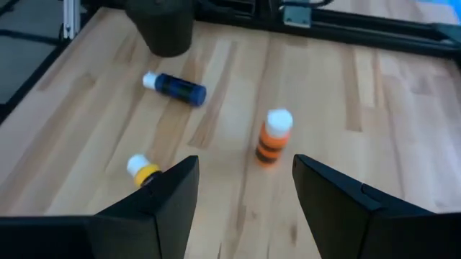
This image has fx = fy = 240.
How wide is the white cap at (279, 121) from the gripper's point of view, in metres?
0.028
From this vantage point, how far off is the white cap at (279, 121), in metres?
0.248
